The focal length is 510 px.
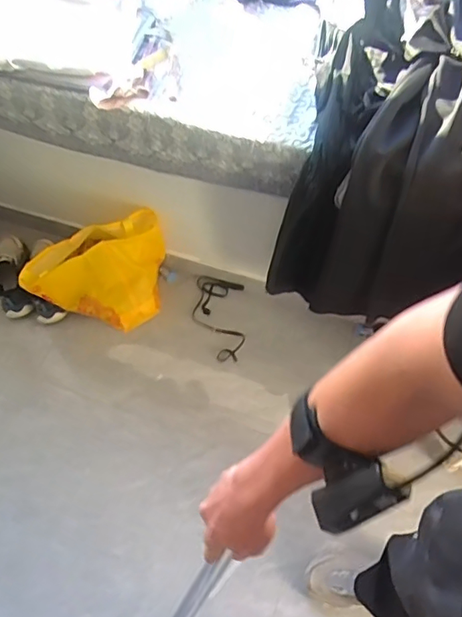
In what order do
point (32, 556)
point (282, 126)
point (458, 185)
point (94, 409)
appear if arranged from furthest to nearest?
point (94, 409)
point (32, 556)
point (282, 126)
point (458, 185)

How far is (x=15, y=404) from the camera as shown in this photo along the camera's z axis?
134.2 cm

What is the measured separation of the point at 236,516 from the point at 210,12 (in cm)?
105.6

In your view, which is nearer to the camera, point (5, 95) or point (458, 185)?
point (458, 185)

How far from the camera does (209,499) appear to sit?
542 mm

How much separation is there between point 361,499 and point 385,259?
54.3 centimetres

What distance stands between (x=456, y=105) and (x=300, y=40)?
14.54 inches

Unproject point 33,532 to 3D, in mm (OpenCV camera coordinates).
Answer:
(-472, 535, 1196)

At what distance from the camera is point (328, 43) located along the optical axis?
105.8 cm

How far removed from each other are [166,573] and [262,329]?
25.93 inches

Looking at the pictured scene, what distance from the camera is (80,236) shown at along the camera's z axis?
4.221 feet

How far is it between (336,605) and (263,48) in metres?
1.219

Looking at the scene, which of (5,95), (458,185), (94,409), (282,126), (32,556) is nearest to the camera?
(458,185)

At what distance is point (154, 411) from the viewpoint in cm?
131.9

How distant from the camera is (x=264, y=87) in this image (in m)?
1.011

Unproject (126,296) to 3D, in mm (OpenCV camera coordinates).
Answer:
(-288, -33, 1399)

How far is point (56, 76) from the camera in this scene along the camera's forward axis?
1010 mm

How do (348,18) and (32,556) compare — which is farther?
(32,556)

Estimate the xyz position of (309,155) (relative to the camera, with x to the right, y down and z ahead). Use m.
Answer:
(0.140, -0.273, 0.921)

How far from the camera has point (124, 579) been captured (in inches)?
45.56

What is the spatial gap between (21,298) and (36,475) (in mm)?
489

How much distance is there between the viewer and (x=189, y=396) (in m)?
1.349

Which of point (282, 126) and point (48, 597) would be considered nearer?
point (282, 126)
